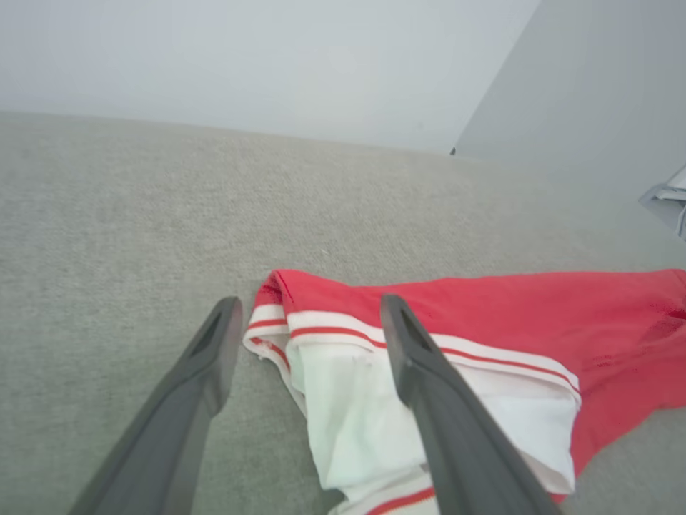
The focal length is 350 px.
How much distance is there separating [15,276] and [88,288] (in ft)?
0.12

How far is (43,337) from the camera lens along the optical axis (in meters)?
0.15

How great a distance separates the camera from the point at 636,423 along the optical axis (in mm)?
241

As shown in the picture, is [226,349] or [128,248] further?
[128,248]

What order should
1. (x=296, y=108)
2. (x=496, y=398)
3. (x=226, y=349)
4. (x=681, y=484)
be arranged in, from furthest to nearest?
1. (x=296, y=108)
2. (x=681, y=484)
3. (x=496, y=398)
4. (x=226, y=349)

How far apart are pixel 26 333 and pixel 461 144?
0.73m

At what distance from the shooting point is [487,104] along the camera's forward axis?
65.3 centimetres

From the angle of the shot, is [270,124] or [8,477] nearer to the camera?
[8,477]

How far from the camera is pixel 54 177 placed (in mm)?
220

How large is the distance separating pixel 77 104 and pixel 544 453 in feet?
1.93

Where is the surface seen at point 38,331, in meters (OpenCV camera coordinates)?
(-0.143, 0.035, 0.153)

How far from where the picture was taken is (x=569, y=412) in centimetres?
17.9

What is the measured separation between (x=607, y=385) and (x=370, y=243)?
0.609ft

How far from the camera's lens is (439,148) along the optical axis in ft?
2.33

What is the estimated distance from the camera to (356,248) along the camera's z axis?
0.26 meters

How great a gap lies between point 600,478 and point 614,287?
0.17 m

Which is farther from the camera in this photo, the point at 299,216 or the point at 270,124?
the point at 270,124

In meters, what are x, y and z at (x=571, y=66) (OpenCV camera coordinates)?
(0.399, -0.334, 0.615)

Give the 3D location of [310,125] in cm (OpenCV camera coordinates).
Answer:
(-5.4, -22.0, 57.6)

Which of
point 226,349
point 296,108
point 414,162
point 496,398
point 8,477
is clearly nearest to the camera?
point 226,349

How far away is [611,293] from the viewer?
0.30 metres

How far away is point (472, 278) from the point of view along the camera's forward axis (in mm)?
278

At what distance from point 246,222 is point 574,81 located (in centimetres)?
67.1
